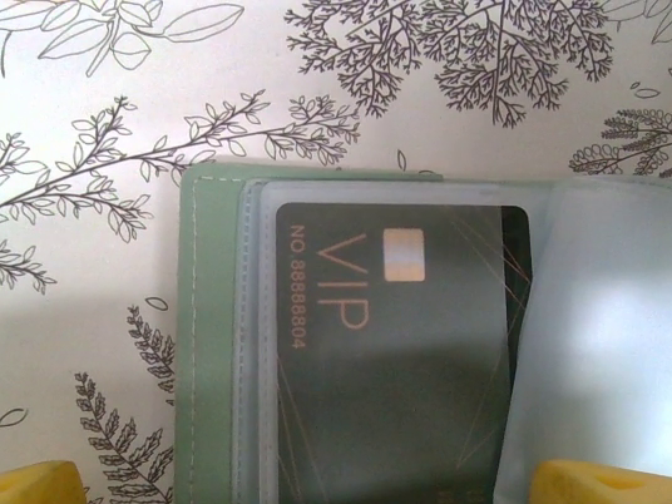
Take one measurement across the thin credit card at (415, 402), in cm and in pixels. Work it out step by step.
True size: about 4.6 cm
Edges: (278, 402), (508, 402)
Apparent size = 508 - 278 = 230 px
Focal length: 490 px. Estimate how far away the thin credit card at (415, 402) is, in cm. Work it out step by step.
Distance = focal length * true size / apparent size = 490 * 4.6 / 230 = 9.8 cm
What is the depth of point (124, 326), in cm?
10.8
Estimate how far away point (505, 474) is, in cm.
9.7
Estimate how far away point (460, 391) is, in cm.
9.8
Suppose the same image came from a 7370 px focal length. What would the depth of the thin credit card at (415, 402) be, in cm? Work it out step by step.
Distance = focal length * true size / apparent size = 7370 * 4.6 / 230 = 147.4 cm
